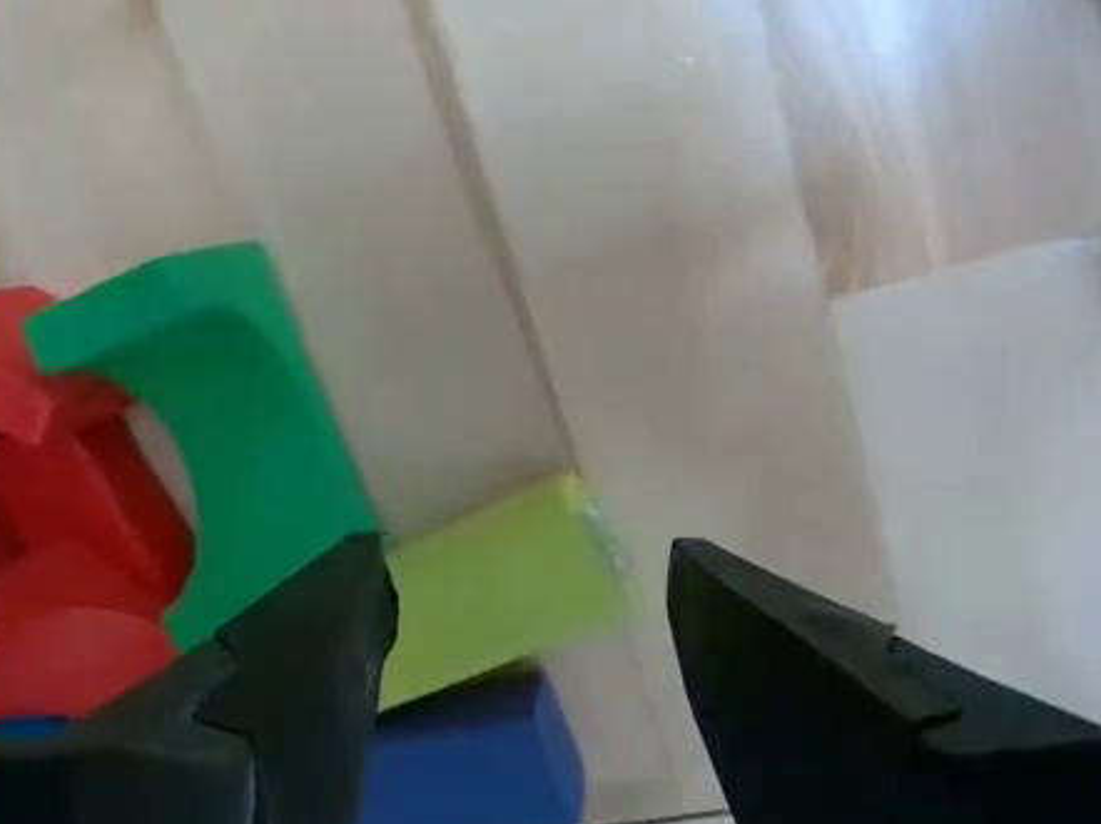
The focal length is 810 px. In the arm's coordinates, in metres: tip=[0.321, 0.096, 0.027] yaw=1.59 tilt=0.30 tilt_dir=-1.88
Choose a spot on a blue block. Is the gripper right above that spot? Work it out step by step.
Blue block: at (474, 763)
Going straight down, the gripper lands at: (560, 513)
Error right in the image ≈ -0.013 m
Error up in the image ≈ -0.049 m
Image right, in the arm's axes = (cos(yaw), sin(yaw)) = (cos(1.59), sin(1.59)) = (-0.019, 1.000)
Image up, in the arm's axes = (-sin(yaw), cos(yaw)) = (-1.000, -0.019)
Move = error right × image right + error up × image up = -0.013 × (-0.019, 1.000) + (-0.049) × (-1.000, -0.019) = (0.049, -0.012) m
New position = tip + move = (0.321, 0.096) + (0.049, -0.012) = (0.370, 0.084) m
Length of the move = √(0.049² + (-0.012)²) = 0.050 m
Lined up (within 0.02 m)? 0.050 ≥ 0.02, so no
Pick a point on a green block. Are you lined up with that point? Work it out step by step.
Green block: at (506, 583)
Going straight down, the gripper lands at: (560, 513)
Error right in the image ≈ -0.008 m
Error up in the image ≈ -0.012 m
Image right, in the arm's axes = (cos(yaw), sin(yaw)) = (cos(1.59), sin(1.59)) = (-0.019, 1.000)
Image up, in the arm's axes = (-sin(yaw), cos(yaw)) = (-1.000, -0.019)
Move = error right × image right + error up × image up = -0.008 × (-0.019, 1.000) + (-0.012) × (-1.000, -0.019) = (0.012, -0.008) m
New position = tip + move = (0.321, 0.096) + (0.012, -0.008) = (0.333, 0.088) m
Length of the move = √(0.012² + (-0.008)²) = 0.014 m
Lined up (within 0.02 m)? 0.014 < 0.02, so yes
